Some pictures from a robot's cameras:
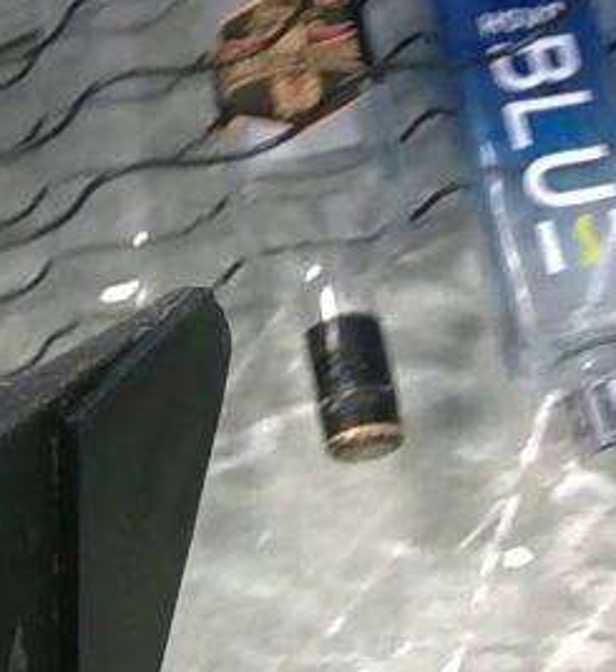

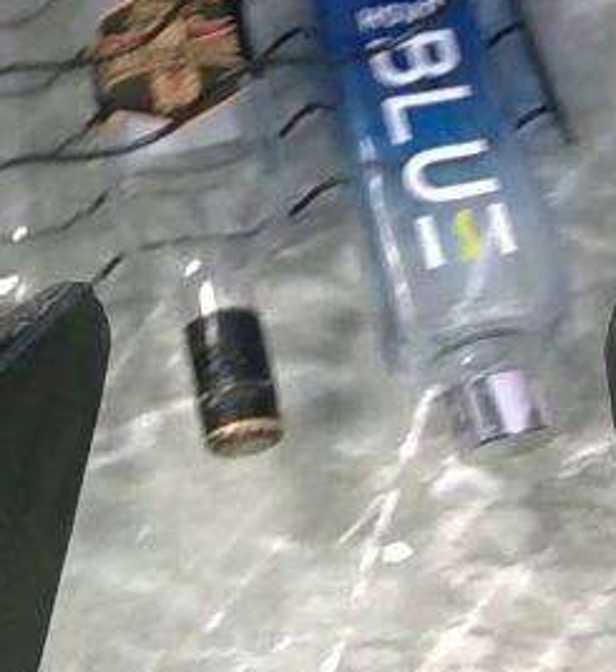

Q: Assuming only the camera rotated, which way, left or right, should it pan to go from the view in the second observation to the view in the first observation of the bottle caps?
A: left
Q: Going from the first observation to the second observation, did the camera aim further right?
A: yes
